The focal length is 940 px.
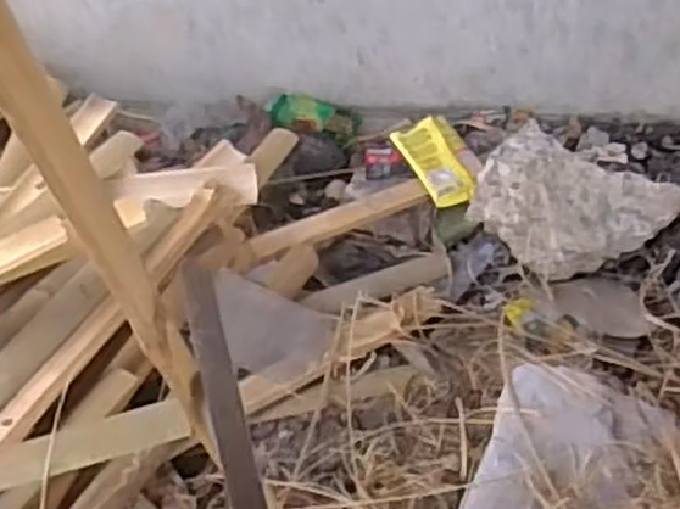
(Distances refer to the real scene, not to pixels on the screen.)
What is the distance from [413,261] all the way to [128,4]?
46.0cm

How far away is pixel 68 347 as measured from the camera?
84.7 centimetres

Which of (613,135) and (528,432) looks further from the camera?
(613,135)

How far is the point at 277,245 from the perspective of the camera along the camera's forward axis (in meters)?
1.011

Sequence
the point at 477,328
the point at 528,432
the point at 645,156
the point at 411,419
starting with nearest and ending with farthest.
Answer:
1. the point at 528,432
2. the point at 411,419
3. the point at 477,328
4. the point at 645,156

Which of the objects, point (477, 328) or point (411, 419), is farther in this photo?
point (477, 328)

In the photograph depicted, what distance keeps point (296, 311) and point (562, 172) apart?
1.187ft

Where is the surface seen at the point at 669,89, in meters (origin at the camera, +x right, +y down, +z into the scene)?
(0.427, -0.214, 1.185)

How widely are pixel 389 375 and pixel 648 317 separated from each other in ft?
0.996

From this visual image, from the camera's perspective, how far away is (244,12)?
114.5 centimetres

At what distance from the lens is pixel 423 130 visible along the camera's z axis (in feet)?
3.797

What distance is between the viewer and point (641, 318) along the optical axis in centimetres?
103.2

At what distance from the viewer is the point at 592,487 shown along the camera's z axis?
2.562ft

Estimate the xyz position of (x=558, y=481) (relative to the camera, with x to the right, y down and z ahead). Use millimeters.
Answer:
(186, 193, 793)

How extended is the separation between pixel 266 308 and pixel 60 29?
18.35 inches

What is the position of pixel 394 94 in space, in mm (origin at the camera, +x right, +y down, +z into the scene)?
(71, -208, 1211)

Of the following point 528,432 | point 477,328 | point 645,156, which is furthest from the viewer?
point 645,156

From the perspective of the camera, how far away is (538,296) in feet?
3.501

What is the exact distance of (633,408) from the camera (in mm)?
842

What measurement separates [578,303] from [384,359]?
232mm

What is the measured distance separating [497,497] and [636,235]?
39.3cm

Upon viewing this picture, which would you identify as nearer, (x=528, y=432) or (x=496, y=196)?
(x=528, y=432)

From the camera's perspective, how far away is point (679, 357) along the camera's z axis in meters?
0.992
